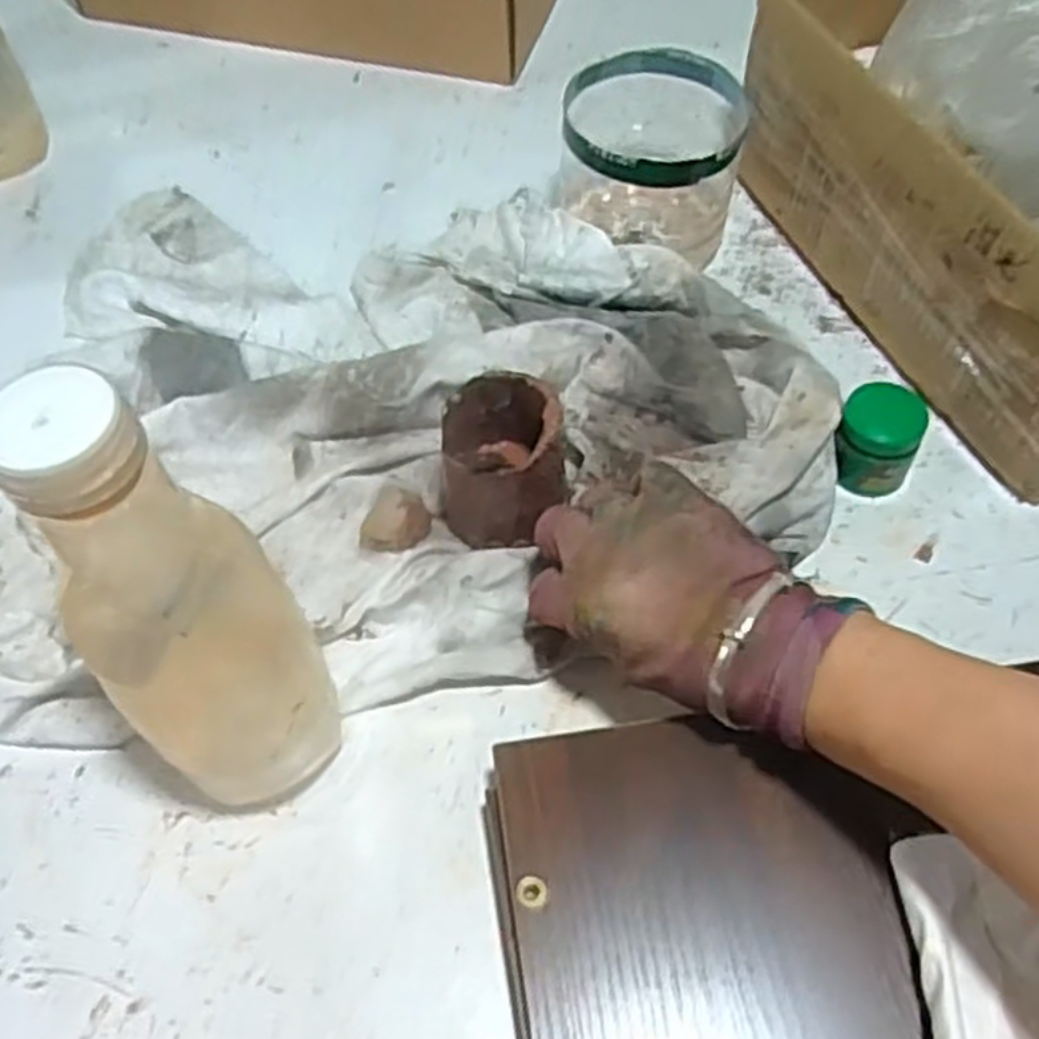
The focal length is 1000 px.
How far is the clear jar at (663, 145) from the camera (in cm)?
59.2
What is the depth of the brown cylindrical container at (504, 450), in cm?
48.2
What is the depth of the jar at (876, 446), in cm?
50.2
